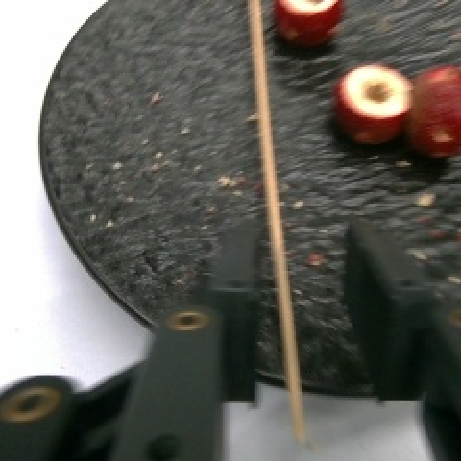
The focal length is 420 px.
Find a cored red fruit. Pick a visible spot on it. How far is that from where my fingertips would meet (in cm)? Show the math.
Where the fingertips would meet: pixel (297, 258), depth ≈ 11.4 cm
Cored red fruit: pixel (373, 91), depth ≈ 15.4 cm
Ahead = object depth − fingertip depth = 15.4 − 11.4 = 4.0 cm
Right of the fingertips ≈ 3.2 cm
Down from the fingertips ≈ -5.9 cm
Total distance = √(ahead² + right² + down²) = √(4.0² + 3.2² + (-5.9)²) = 7.8 cm
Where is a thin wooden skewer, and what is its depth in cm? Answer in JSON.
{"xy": [287, 312], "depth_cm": 12.3}
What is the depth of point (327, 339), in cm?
11.7
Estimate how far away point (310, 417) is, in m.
0.124
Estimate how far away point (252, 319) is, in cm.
7.4
